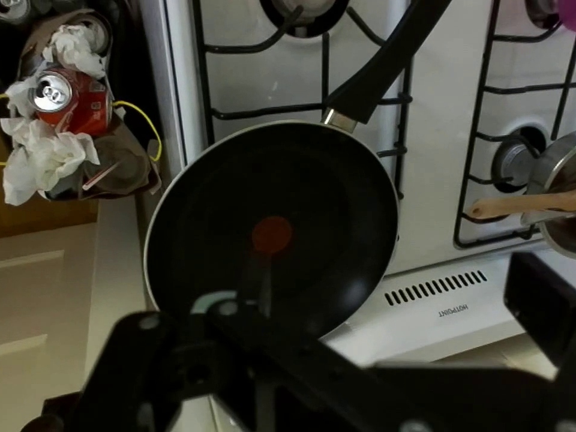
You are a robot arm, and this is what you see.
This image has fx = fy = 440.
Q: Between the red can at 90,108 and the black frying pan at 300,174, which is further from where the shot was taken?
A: Looks like the red can.
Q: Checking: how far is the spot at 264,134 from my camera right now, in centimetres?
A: Close to 39.4 cm.
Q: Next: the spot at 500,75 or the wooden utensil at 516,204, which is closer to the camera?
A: Looks like the wooden utensil at 516,204.
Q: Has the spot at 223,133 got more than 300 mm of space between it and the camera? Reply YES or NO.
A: YES
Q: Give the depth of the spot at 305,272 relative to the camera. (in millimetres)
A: I'd say 528 mm.
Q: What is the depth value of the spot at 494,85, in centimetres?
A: Around 55.5 cm.
